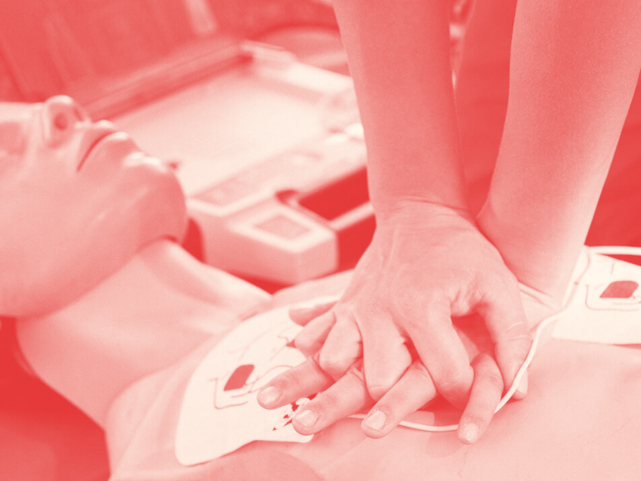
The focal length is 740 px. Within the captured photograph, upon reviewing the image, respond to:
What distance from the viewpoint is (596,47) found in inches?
20.3

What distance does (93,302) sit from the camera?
88 cm

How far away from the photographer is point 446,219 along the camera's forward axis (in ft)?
2.10

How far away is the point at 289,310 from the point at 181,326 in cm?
19

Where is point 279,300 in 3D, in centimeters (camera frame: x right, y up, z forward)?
(-5, -7, 90)

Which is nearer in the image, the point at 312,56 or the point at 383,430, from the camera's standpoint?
the point at 383,430

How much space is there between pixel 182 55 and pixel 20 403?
3.45ft

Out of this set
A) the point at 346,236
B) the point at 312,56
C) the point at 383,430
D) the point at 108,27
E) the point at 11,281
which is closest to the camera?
the point at 383,430

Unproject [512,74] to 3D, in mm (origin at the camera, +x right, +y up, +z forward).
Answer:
(152, 131, 581)

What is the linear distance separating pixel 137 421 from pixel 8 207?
10.8 inches

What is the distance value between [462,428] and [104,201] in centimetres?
52

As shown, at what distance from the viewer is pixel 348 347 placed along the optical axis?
60 cm

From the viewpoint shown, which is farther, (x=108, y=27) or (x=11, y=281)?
(x=108, y=27)

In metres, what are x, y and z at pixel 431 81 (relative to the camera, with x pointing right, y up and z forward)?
(0.10, 0.14, 0.66)

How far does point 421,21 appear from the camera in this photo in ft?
2.12

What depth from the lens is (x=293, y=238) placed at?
116cm

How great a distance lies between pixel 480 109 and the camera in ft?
2.85

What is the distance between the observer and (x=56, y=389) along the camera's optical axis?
34.9 inches

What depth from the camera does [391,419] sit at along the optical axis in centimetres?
54

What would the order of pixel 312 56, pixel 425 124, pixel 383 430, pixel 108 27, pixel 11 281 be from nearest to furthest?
pixel 383 430 → pixel 425 124 → pixel 11 281 → pixel 108 27 → pixel 312 56

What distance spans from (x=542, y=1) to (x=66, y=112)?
579 mm

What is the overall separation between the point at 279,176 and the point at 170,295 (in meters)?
0.47

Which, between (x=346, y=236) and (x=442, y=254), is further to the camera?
(x=346, y=236)
